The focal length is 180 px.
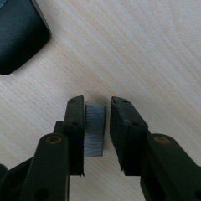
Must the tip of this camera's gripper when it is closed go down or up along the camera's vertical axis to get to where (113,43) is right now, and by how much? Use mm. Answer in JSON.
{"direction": "up", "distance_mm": 41}

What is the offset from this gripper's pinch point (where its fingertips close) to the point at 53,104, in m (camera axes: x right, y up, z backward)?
(-0.027, 0.004, -0.004)

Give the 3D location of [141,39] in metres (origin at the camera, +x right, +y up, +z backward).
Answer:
(0.024, 0.036, -0.110)

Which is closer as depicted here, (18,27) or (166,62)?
(18,27)

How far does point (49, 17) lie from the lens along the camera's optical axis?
0.344ft

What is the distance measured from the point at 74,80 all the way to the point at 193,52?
0.073 metres

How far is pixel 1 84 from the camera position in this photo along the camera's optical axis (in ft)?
0.367

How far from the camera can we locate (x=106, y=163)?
12.7 centimetres

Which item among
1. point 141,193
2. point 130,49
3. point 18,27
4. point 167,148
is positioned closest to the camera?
point 167,148

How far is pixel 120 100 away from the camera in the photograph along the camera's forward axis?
0.340 ft

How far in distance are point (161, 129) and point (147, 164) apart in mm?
57

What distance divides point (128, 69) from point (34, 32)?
5.8 cm

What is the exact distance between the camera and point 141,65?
0.373 ft

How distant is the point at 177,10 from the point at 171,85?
0.043m

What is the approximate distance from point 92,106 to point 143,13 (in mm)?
61

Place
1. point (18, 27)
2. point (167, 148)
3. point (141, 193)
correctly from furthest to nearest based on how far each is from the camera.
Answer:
point (141, 193), point (18, 27), point (167, 148)

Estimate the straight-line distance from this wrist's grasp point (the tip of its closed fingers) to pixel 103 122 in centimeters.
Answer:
1.8

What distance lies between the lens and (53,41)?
0.108m

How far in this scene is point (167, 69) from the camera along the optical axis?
115mm

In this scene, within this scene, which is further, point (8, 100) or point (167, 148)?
point (8, 100)

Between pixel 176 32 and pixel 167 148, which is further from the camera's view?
pixel 176 32

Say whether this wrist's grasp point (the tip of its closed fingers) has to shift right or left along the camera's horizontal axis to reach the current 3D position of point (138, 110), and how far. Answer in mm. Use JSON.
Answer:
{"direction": "right", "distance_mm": 27}

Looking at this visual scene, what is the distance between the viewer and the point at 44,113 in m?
0.117

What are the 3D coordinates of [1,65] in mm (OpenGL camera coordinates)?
(-57, 20, -98)

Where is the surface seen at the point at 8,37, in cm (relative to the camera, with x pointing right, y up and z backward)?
(-4.9, 3.4, -9.2)

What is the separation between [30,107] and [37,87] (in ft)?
0.047

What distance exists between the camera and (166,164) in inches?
2.32
